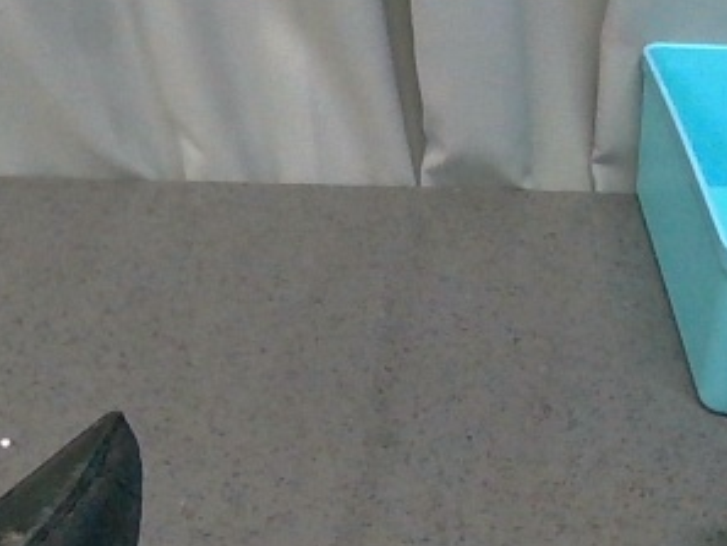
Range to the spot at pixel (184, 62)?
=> The depth is 63.5 cm.
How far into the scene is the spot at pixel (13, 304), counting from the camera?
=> I'd say 57.0 cm.
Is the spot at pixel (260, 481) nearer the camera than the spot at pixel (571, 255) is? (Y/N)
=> Y.
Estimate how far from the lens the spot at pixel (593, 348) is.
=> Approximately 52.1 cm.
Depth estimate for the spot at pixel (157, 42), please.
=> The spot at pixel (157, 42) sits about 63.0 cm away.
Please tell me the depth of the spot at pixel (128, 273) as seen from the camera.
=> 59.3 cm.
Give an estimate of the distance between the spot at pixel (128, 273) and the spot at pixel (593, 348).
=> About 27.5 cm apart.
